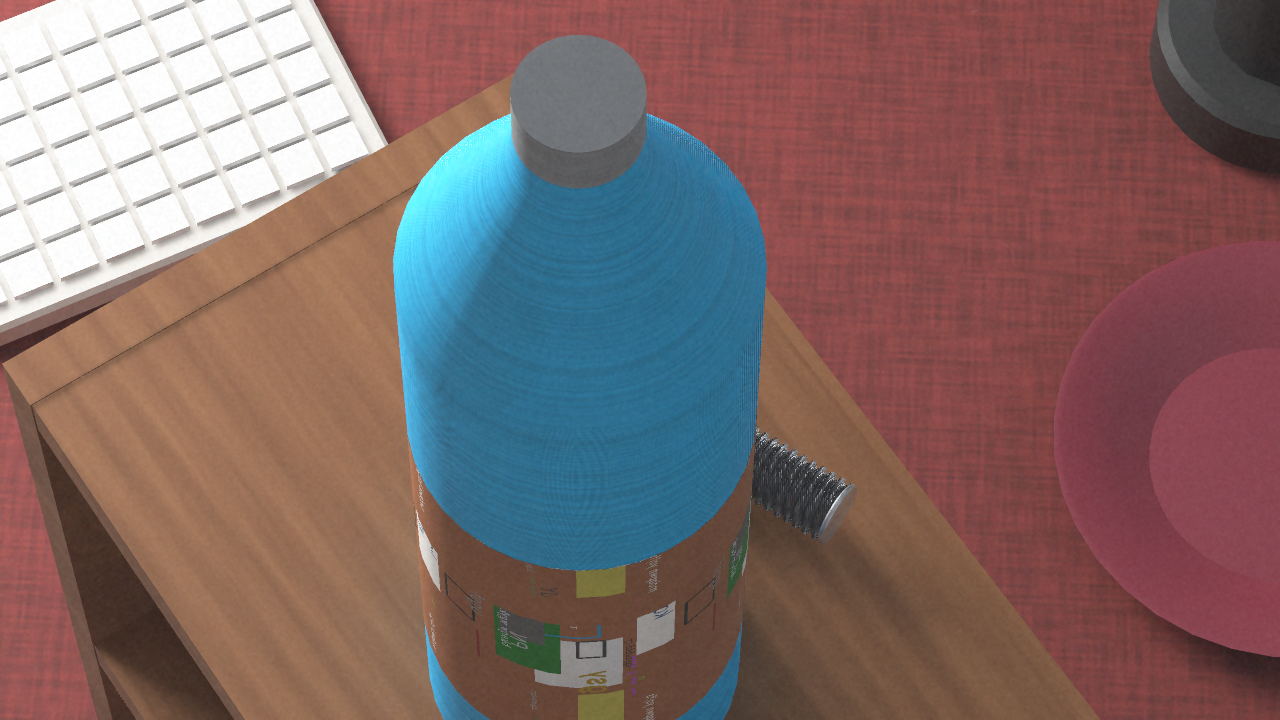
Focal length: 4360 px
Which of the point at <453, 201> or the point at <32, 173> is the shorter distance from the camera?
The point at <453, 201>

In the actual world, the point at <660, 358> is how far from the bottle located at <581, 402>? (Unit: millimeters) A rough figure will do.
21 millimetres

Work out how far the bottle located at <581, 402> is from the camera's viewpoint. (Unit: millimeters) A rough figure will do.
1002 millimetres

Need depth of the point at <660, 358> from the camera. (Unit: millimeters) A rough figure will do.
1000 millimetres

